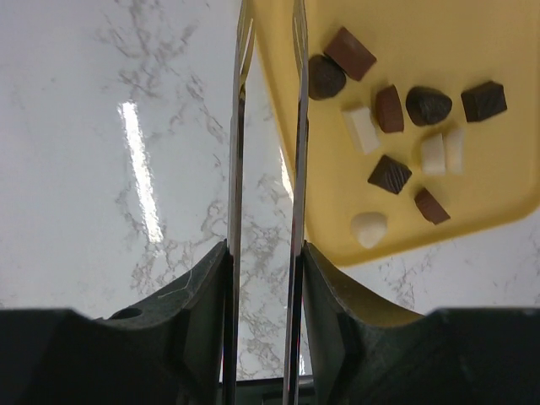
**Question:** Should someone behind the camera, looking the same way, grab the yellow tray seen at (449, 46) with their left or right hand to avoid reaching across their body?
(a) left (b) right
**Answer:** (b)

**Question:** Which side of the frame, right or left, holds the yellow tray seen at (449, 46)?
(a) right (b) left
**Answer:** (a)

